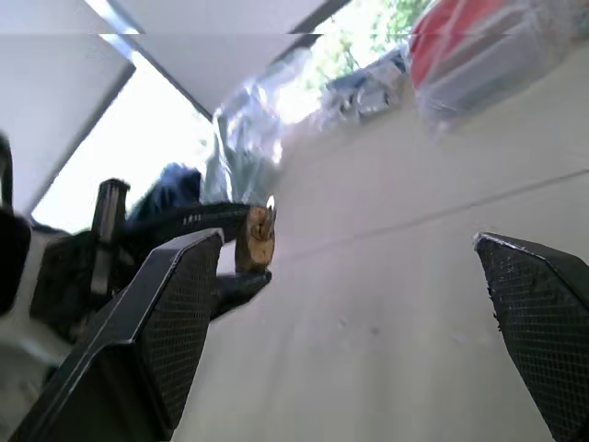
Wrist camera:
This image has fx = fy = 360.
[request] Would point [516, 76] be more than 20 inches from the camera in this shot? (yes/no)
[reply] No
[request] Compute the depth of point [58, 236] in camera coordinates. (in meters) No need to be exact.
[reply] 0.16 meters
